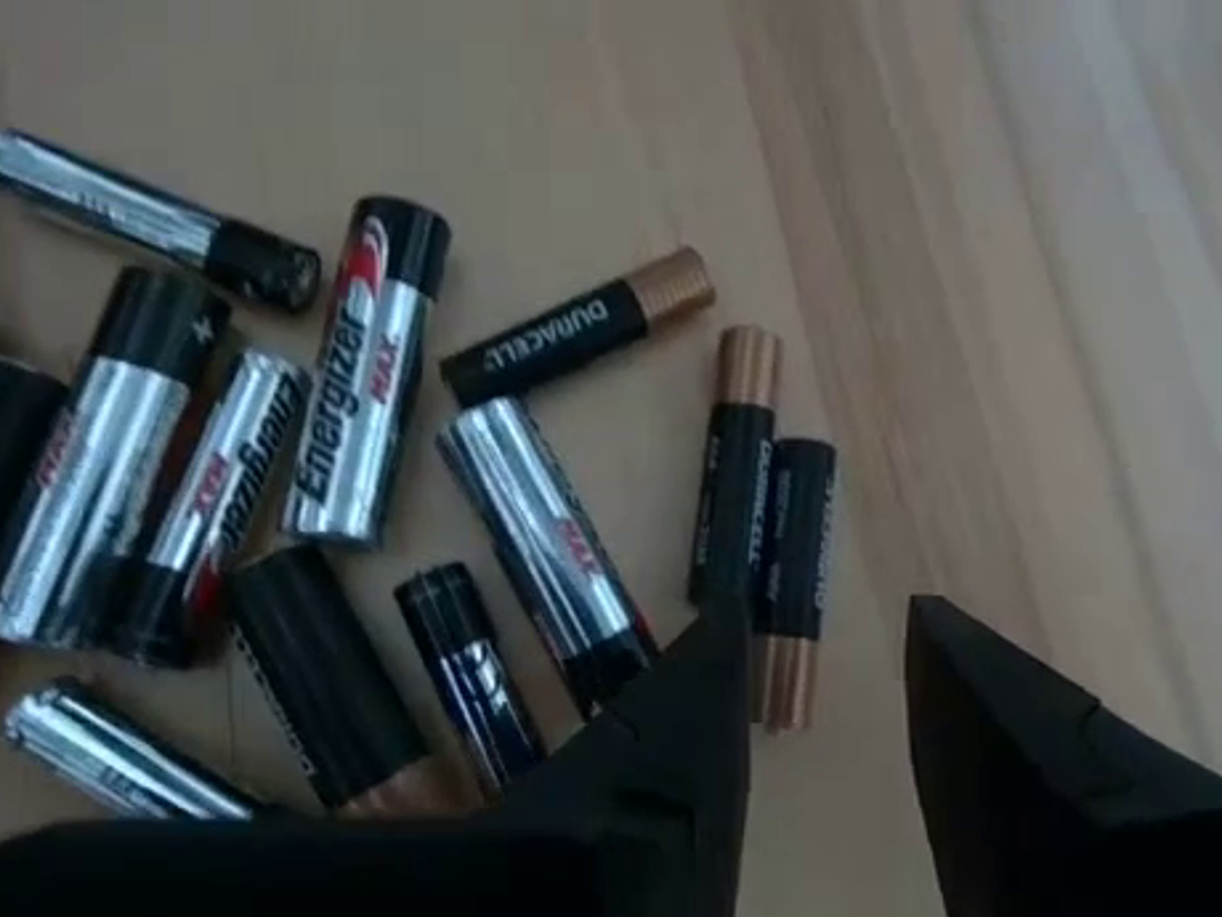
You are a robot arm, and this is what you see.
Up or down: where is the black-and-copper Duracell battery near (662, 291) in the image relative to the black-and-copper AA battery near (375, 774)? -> up
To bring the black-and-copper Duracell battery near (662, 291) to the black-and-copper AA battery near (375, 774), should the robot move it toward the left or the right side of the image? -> left
